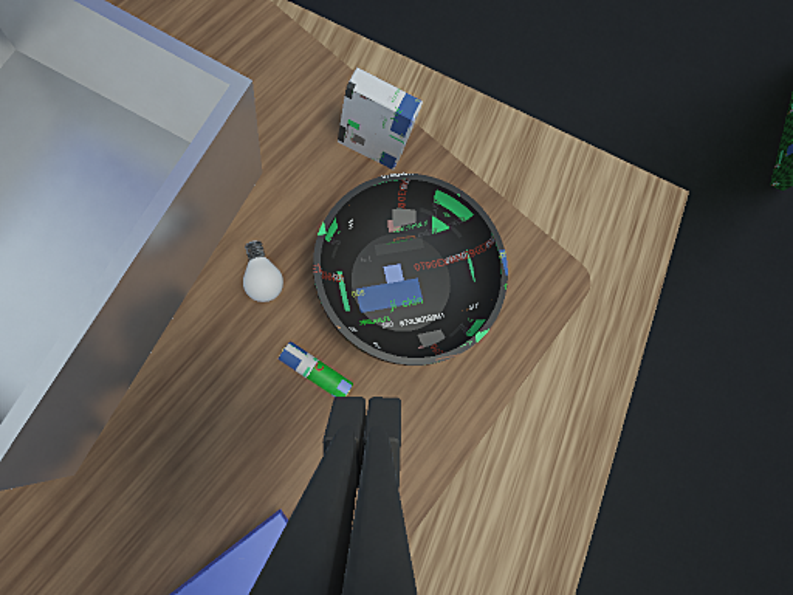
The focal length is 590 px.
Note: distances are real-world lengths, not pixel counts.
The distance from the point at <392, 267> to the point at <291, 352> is 9 cm.
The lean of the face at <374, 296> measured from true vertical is 90°.
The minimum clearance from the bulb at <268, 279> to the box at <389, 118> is 10 cm.
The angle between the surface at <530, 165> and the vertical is 90°.
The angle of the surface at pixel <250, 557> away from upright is 90°.
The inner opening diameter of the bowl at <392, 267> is 12 cm.
